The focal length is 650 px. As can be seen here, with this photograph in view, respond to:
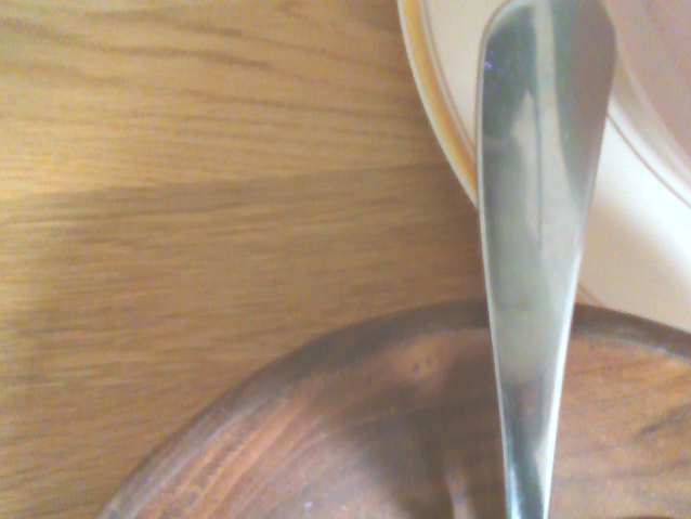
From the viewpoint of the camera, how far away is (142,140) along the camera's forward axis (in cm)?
16.9

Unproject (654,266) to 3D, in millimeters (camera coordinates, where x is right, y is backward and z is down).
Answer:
(73, -156, 2)

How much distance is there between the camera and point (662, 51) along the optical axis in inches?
6.84

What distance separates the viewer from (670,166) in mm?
163

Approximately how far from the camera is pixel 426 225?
0.170 metres

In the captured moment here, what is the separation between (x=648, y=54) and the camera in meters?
0.172

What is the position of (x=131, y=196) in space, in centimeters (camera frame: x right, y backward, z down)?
(-5.4, -16.7, -1.6)

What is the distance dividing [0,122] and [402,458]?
12.8 centimetres

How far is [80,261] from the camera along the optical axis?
16.3 cm

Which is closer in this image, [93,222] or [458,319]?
[458,319]

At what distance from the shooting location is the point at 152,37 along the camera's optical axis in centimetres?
17.4

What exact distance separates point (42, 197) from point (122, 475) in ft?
0.232

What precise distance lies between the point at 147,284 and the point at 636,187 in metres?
0.122

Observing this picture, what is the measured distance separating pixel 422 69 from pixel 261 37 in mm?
45

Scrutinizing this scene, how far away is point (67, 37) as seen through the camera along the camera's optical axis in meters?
0.172
